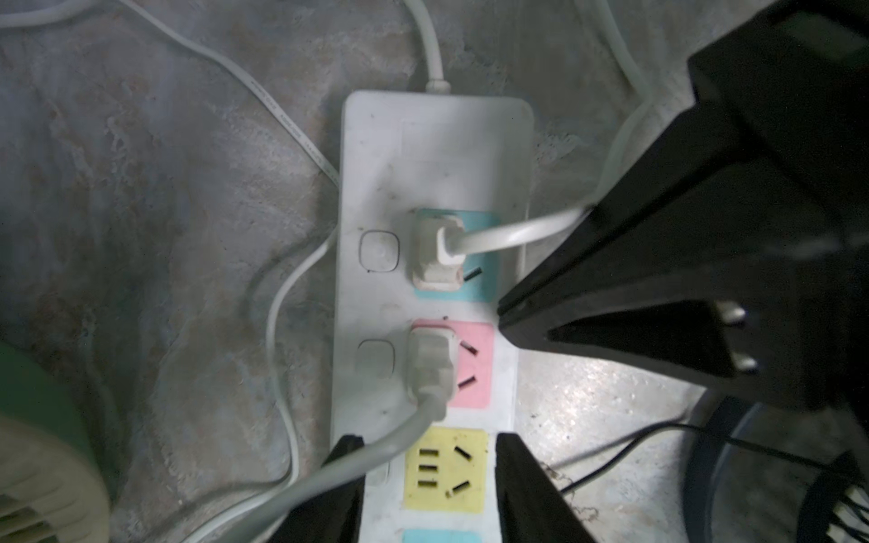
What forward distance along the gripper's axis separates the fingertips from the pink-face plug at pixel <431, 367>? Measure in m.
0.021
how far is the teal-face plug at pixel <435, 253> away from the gripper tips
Measure in m.
0.058
What's the left-right and up-down distance between where the gripper is pointing and the pink-face plug at pixel <431, 367>? Measure in m.
right: 0.001 and up: 0.011
